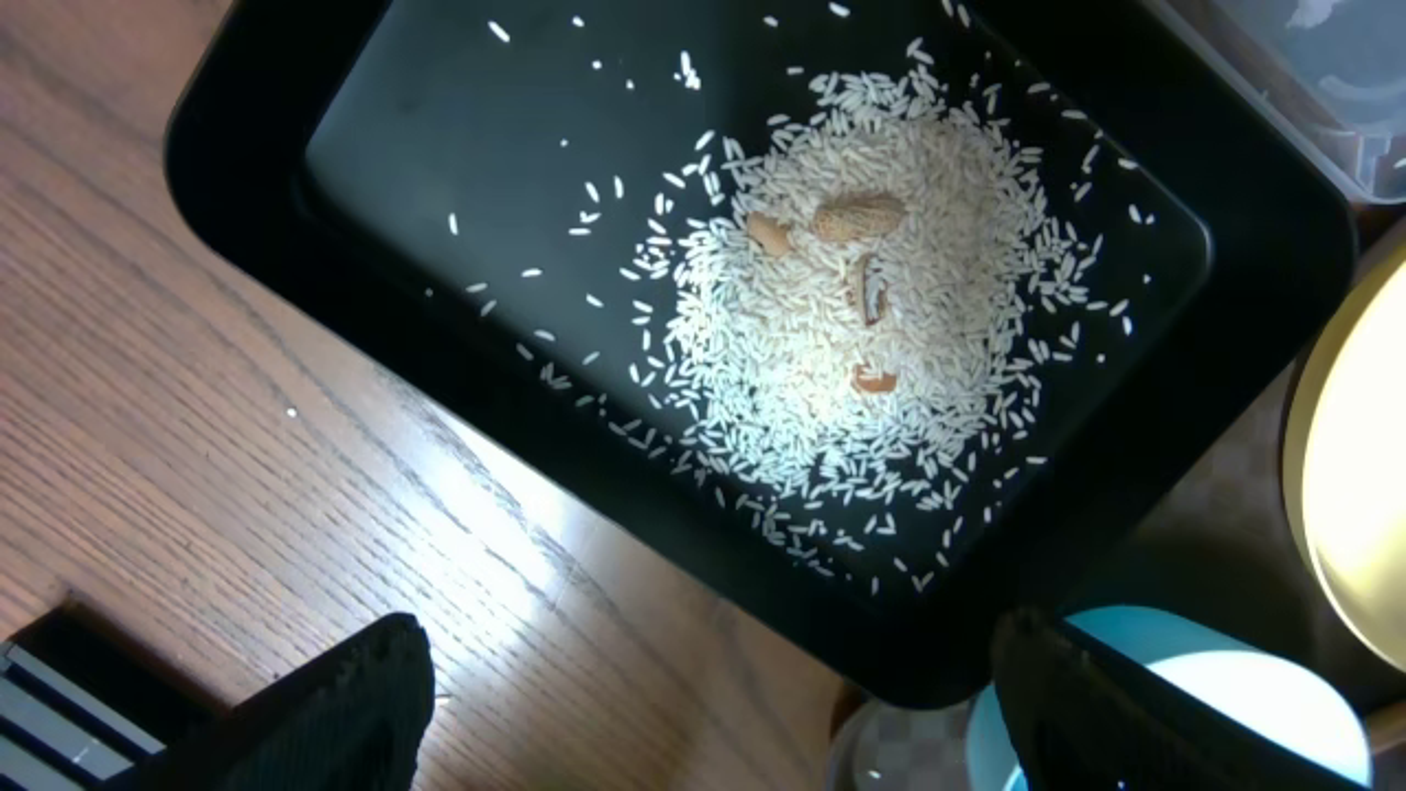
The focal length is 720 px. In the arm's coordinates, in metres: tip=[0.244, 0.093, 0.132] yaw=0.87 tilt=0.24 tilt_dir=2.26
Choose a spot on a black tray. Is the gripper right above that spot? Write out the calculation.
Black tray: pixel (1246, 262)
Going straight down, the gripper lands at: (687, 406)
Offset right in the image ≈ 0.169 m
Offset up in the image ≈ 0.049 m
Image right, in the arm's axes = (cos(yaw), sin(yaw)) = (cos(0.87), sin(0.87)) = (0.645, 0.764)
Image up, in the arm's axes = (-sin(yaw), cos(yaw)) = (-0.764, 0.645)
Move = offset right · image right + offset up · image up = 0.169 · (0.645, 0.764) + 0.049 · (-0.764, 0.645) = (0.072, 0.161) m
Target = tip + move = (0.244, 0.093) + (0.072, 0.161) = (0.316, 0.254) m
Length of the move = √(0.072² + 0.161²) = 0.176 m
Lined up (within 0.02 m)? 0.176 ≥ 0.02, so no
